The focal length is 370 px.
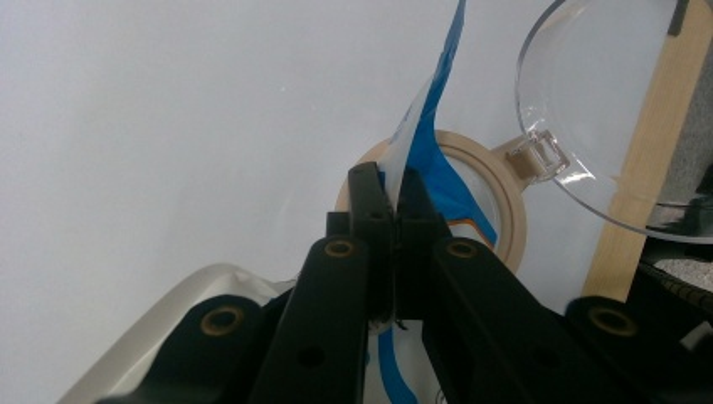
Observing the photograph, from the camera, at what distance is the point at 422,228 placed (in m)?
0.09

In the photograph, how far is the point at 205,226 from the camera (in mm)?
236

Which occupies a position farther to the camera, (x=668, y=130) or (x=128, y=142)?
(x=668, y=130)

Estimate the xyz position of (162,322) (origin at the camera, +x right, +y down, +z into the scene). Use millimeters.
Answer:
(-123, 76, 230)

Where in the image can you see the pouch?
(433,118)

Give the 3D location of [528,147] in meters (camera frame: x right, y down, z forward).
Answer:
(0.067, -0.021, 0.141)

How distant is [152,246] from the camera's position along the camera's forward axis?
234mm

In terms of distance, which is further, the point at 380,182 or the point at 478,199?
the point at 478,199

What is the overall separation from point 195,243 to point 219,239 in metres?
0.01

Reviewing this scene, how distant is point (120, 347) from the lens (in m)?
0.23

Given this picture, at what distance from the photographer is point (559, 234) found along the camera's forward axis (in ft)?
0.81

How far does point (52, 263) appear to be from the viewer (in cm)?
23.0

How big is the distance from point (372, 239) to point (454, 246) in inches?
0.77

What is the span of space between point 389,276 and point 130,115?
0.753 feet

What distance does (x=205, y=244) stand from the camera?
0.23m

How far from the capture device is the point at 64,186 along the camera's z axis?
234 millimetres

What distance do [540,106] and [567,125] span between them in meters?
0.15

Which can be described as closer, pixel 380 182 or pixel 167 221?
pixel 380 182
